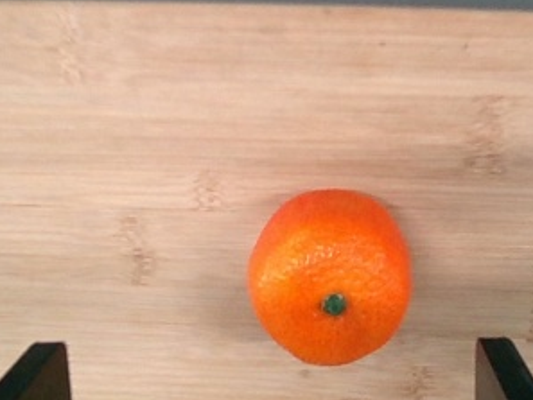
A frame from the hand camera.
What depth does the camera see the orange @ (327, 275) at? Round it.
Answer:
Its depth is about 0.26 metres.
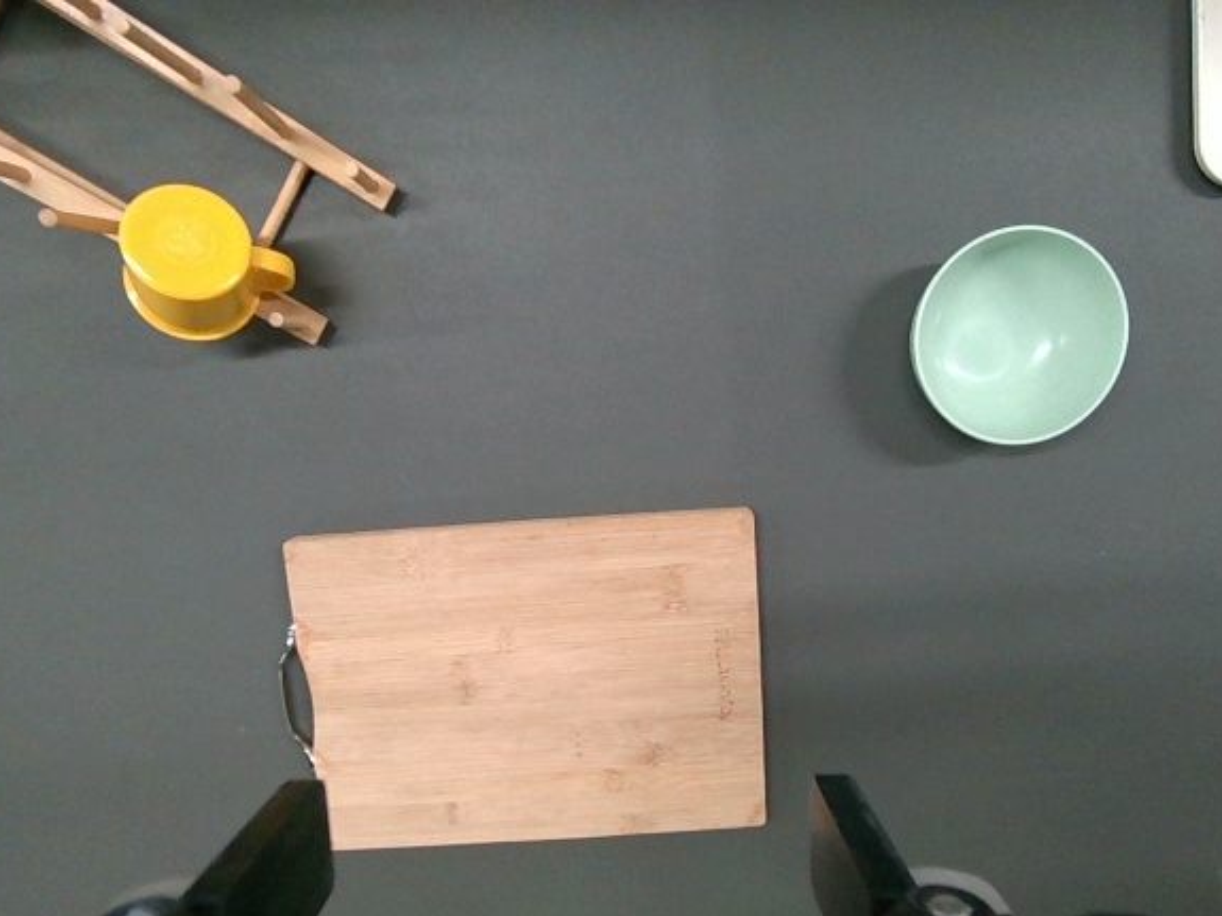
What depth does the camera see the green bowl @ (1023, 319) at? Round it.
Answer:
Its depth is about 0.55 metres.
